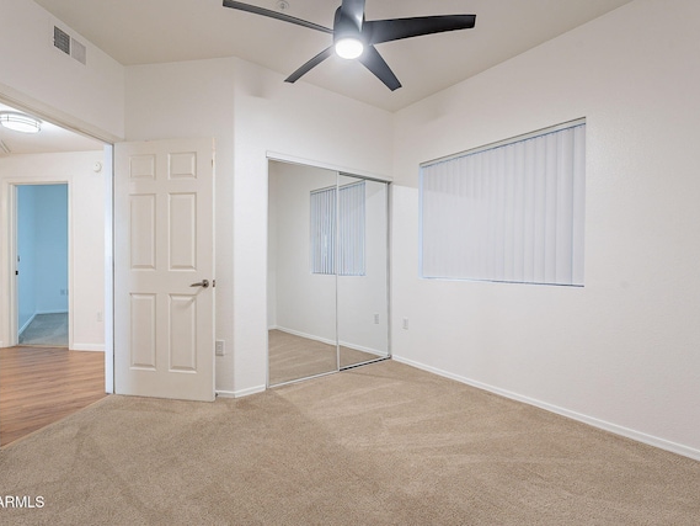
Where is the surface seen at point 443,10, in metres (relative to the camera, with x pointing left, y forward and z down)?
(-0.63, 2.52, -1.71)

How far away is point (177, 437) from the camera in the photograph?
2426mm

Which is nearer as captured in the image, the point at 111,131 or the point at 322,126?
the point at 111,131

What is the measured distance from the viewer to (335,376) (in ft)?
12.3

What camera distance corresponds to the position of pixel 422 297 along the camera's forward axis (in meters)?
3.97

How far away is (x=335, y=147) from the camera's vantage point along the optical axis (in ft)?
12.6

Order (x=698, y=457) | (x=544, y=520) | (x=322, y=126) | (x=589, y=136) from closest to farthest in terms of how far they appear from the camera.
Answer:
(x=544, y=520) → (x=698, y=457) → (x=589, y=136) → (x=322, y=126)

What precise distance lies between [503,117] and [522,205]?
77 centimetres

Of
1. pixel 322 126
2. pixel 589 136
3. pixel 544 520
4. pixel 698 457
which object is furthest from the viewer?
pixel 322 126

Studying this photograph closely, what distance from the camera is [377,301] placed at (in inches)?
170

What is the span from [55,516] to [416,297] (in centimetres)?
323

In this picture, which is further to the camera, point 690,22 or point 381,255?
point 381,255

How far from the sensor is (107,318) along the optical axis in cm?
318

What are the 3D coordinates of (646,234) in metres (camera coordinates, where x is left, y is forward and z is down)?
(-1.90, 2.39, -0.18)

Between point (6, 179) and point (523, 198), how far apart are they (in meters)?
6.27

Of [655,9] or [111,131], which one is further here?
[111,131]

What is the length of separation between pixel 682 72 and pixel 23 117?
541 cm

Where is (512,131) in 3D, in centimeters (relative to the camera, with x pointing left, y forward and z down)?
(-137, 313, -111)

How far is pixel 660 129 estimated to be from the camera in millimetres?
2335

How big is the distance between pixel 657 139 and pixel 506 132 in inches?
42.6

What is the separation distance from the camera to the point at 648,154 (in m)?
2.38

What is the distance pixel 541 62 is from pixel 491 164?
0.85 metres

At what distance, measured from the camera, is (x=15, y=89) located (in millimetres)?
2273
